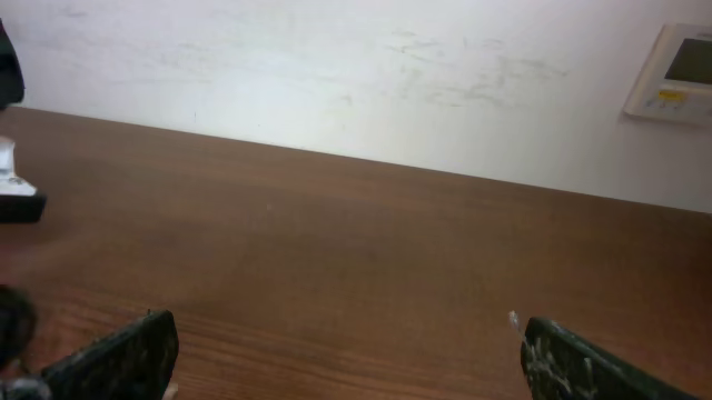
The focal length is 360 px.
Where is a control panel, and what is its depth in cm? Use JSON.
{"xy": [673, 72], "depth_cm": 51.0}
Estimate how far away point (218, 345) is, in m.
0.280
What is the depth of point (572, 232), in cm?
49.2
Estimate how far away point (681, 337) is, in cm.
34.2
